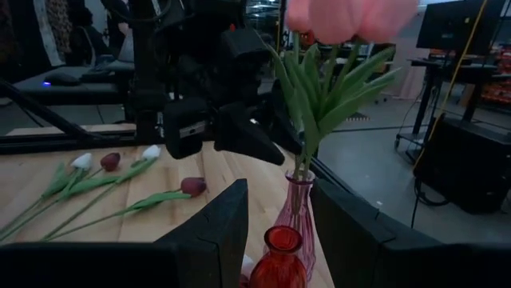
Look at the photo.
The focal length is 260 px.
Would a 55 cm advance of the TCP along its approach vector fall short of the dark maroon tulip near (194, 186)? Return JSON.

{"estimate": false}

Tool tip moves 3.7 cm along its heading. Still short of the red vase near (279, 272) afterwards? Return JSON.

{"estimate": true}

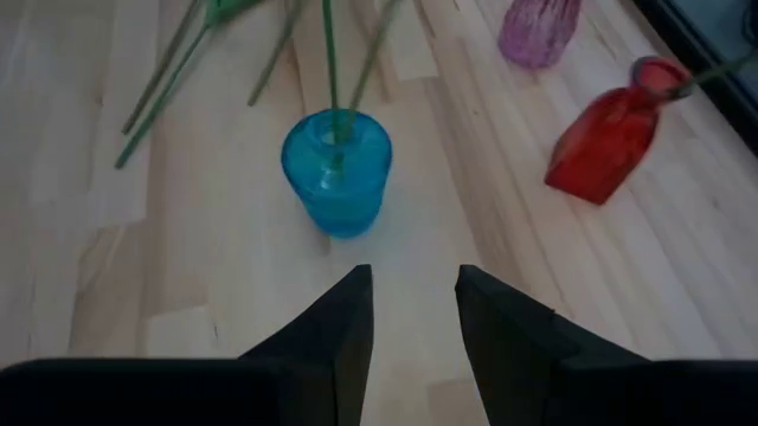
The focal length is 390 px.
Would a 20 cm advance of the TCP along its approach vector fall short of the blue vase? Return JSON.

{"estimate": false}

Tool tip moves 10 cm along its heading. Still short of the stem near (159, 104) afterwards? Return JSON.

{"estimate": true}

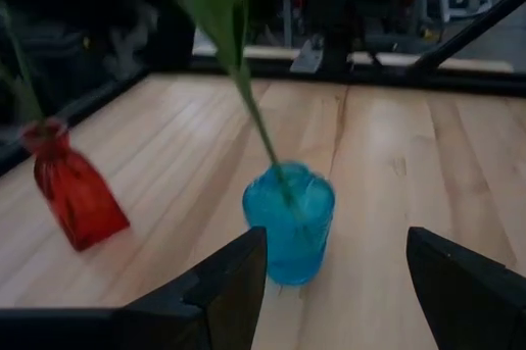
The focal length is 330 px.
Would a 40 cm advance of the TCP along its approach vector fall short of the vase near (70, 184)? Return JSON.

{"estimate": false}

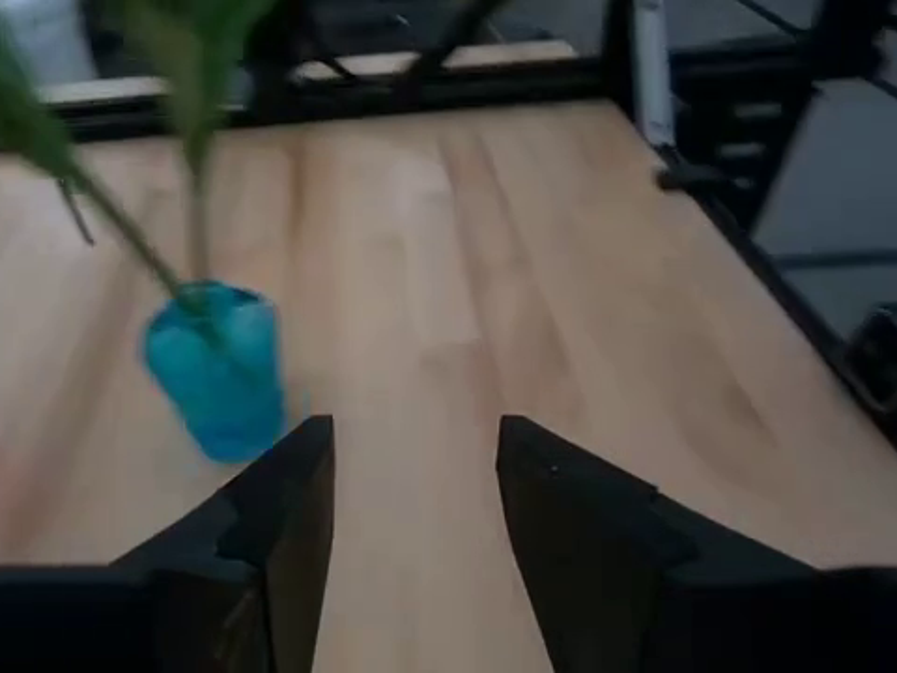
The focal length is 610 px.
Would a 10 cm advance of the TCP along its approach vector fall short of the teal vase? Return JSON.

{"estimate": true}

